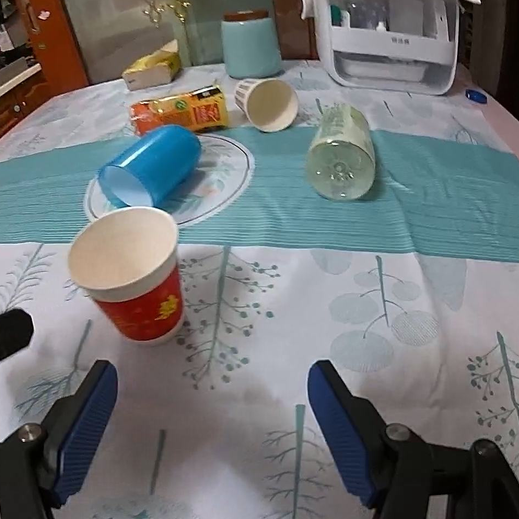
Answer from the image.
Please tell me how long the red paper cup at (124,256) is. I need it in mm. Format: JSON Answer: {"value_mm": 88}
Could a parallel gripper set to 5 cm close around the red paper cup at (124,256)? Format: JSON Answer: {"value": false}
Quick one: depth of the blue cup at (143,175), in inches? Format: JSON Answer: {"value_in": 11.5}
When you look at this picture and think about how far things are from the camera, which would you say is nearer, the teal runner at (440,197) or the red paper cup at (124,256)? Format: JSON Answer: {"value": "red paper cup"}
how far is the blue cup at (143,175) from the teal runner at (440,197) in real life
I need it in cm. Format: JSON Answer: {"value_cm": 30.0}
